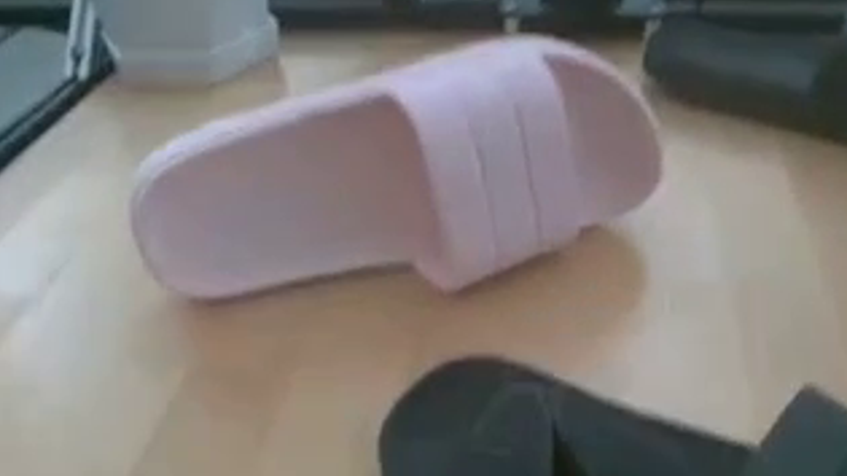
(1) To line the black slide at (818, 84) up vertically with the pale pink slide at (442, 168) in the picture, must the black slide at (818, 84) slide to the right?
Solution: no
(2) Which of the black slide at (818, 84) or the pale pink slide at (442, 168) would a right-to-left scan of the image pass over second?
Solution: the pale pink slide
